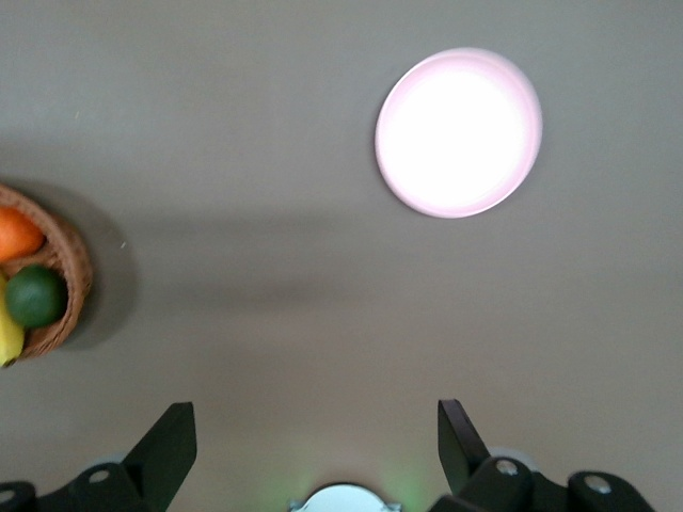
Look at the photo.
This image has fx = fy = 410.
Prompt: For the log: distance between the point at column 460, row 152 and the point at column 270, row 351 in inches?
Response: 15.2

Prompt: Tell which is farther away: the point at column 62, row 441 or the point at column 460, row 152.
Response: point at column 62, row 441

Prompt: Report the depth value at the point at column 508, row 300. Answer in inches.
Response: 22.7

